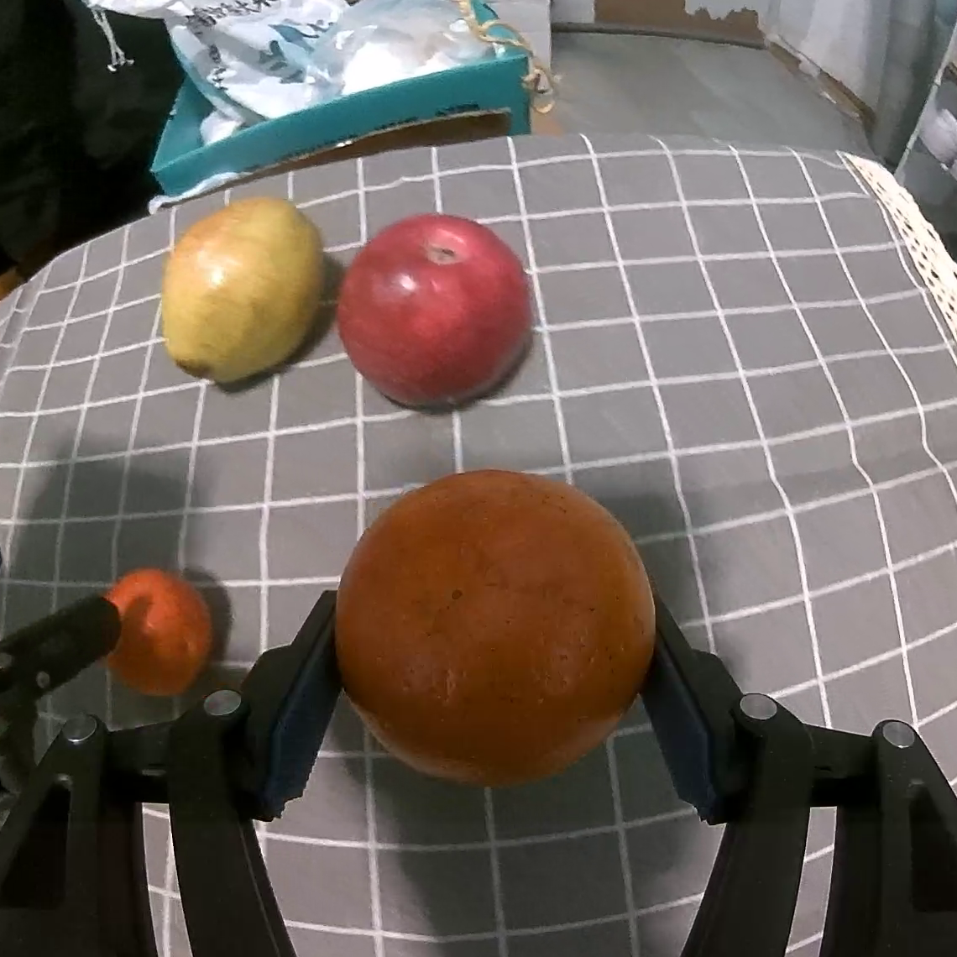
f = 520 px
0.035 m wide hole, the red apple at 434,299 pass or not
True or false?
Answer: false
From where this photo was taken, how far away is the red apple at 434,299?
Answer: 0.157 m from the camera.
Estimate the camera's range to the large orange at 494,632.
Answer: Around 0.079 m.
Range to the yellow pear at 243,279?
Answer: Roughly 0.169 m from the viewpoint.
